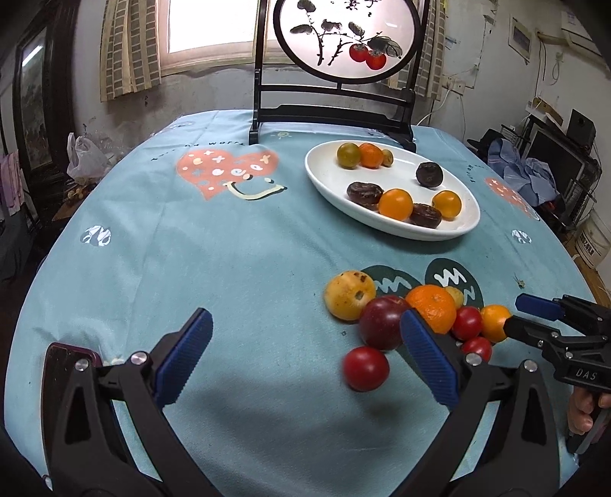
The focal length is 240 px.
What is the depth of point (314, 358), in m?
0.148
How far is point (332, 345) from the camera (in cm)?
15.7
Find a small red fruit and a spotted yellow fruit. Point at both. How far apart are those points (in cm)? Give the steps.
Small red fruit: pixel (366, 368), depth ≈ 12.4 cm
Spotted yellow fruit: pixel (349, 294), depth ≈ 15.8 cm
Gap across the image ≈ 4.0 cm
Depth gap = 15.8 - 12.4 = 3.4 cm
Straight-line distance = sqrt(gap across the image^2 + depth gap^2) = sqrt(4.0^2 + 3.4^2) = 5.2 cm
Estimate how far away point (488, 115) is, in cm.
96.7
